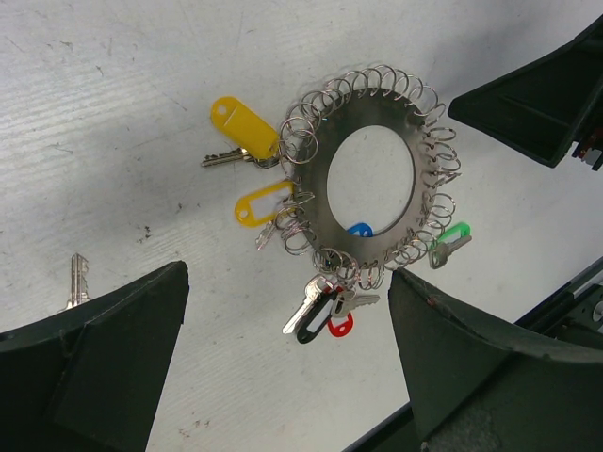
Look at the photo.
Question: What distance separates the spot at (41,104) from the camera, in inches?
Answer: It's roughly 7.4 inches from the lens.

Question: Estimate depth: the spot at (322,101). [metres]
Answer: Looks like 0.257 metres.

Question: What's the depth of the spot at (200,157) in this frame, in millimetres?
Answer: About 229 millimetres from the camera.

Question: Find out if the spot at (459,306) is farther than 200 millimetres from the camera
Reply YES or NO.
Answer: NO

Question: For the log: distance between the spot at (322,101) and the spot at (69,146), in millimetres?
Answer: That's roughly 159 millimetres.

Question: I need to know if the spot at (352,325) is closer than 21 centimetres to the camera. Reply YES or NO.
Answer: NO

